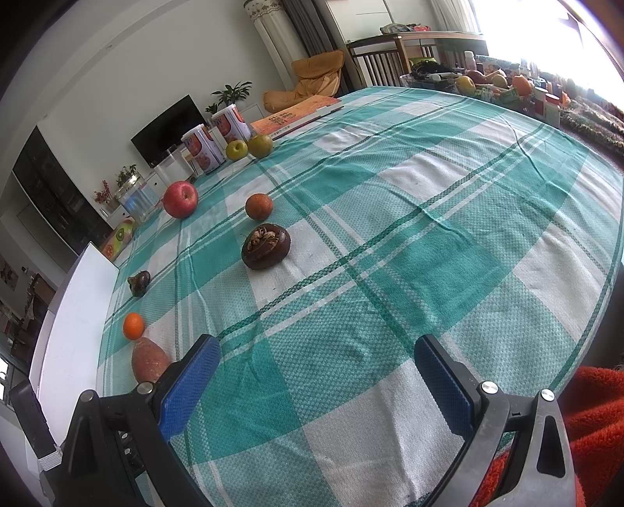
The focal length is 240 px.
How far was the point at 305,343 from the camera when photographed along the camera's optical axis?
0.157 m

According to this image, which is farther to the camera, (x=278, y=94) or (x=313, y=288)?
(x=278, y=94)

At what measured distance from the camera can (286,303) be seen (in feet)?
0.603

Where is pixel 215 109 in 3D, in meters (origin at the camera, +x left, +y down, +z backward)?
(1.162, -1.844, -2.159)

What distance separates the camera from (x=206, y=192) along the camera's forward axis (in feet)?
1.406

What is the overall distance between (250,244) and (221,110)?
1.452ft

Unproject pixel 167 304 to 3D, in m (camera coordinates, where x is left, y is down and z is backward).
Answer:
(0.180, 0.044, -0.248)

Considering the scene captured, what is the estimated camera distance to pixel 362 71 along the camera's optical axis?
5.539 ft

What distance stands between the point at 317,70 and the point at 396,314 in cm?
244.5

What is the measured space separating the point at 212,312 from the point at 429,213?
0.709ft

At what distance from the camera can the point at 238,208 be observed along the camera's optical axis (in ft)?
1.042

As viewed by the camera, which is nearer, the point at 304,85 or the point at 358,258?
the point at 358,258

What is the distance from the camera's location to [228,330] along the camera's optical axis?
0.189 meters

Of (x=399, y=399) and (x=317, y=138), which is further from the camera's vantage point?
(x=317, y=138)

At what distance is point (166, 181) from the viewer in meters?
0.503

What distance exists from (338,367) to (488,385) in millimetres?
93

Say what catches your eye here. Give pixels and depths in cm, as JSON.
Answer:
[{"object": "small reddish fruit", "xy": [259, 206], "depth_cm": 26.2}, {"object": "dark lumpy fruit", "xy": [266, 246], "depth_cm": 20.7}]

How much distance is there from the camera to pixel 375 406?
11.6 centimetres
